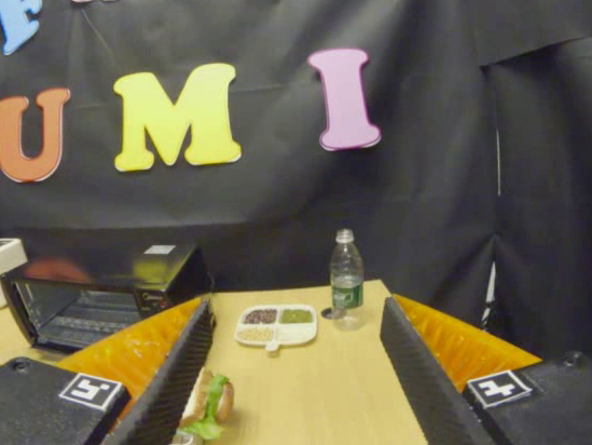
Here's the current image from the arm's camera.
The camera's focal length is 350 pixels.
Operator: Need depth of the surface at (412, 79) from the camera.
Robot: The surface at (412, 79) sits about 80.3 cm away.
Operator: Is the surface at (469, 154) more remote from the camera than the surface at (372, 393)?
Robot: Yes.
Operator: How far is the surface at (33, 124) beyond the surface at (73, 378) as seen from the camera?
Robot: Looks like 66.7 cm.
Operator: Estimate depth: the surface at (176, 218).
Robot: 85.2 cm, roughly.
Operator: What is the true 3D distance from the surface at (33, 124) to the surface at (372, 393)?
Robot: Around 108.3 cm.
Operator: Estimate the distance between the camera and the surface at (356, 279).
Robot: Around 63.4 cm.
Operator: Calculate the distance from the surface at (412, 79) to the surface at (73, 378).
Robot: 94.7 cm or so.
